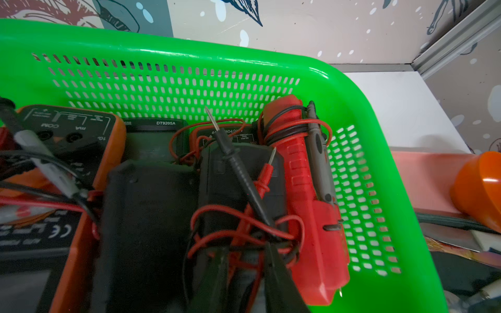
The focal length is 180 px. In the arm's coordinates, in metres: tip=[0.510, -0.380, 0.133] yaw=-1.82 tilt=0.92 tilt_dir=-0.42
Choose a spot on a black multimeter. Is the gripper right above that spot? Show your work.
Black multimeter: pixel (150, 132)
Spot straight below the gripper: (244, 251)
Gap right in the image ≈ -0.092 m
Gap up in the image ≈ 0.107 m
Image right, in the arm's axes = (cos(yaw), sin(yaw)) = (cos(-1.82), sin(-1.82)) = (-0.247, -0.969)
Image up, in the arm's axes = (-sin(yaw), cos(yaw)) = (0.969, -0.247)
Move = gap right × image right + gap up × image up = -0.092 × (-0.247, -0.969) + 0.107 × (0.969, -0.247) = (0.126, 0.063) m
New position = tip + move = (0.510, -0.380) + (0.126, 0.063) = (0.636, -0.317) m
Distance to move = √(0.126² + 0.063²) = 0.141 m
Lined up (within 0.02 m)? 0.141 ≥ 0.02, so no
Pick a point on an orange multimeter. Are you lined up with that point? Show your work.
Orange multimeter: pixel (53, 246)
Spot straight below the gripper: (244, 251)
Gap right in the image ≈ -0.111 m
Gap up in the image ≈ 0.002 m
Image right, in the arm's axes = (cos(yaw), sin(yaw)) = (cos(-1.82), sin(-1.82)) = (-0.247, -0.969)
Image up, in the arm's axes = (-sin(yaw), cos(yaw)) = (0.969, -0.247)
Move = gap right × image right + gap up × image up = -0.111 × (-0.247, -0.969) + 0.002 × (0.969, -0.247) = (0.029, 0.107) m
New position = tip + move = (0.510, -0.380) + (0.029, 0.107) = (0.539, -0.273) m
Distance to move = √(0.029² + 0.107²) = 0.111 m
Lined up (within 0.02 m)? 0.111 ≥ 0.02, so no
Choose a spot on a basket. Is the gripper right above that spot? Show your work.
Basket: pixel (127, 74)
Spot straight below the gripper: (244, 251)
Gap right in the image ≈ -0.110 m
Gap up in the image ≈ 0.140 m
Image right, in the arm's axes = (cos(yaw), sin(yaw)) = (cos(-1.82), sin(-1.82)) = (-0.247, -0.969)
Image up, in the arm's axes = (-sin(yaw), cos(yaw)) = (0.969, -0.247)
Move = gap right × image right + gap up × image up = -0.110 × (-0.247, -0.969) + 0.140 × (0.969, -0.247) = (0.163, 0.072) m
New position = tip + move = (0.510, -0.380) + (0.163, 0.072) = (0.673, -0.308) m
Distance to move = √(0.163² + 0.072²) = 0.178 m
Lined up (within 0.02 m)? 0.178 ≥ 0.02, so no
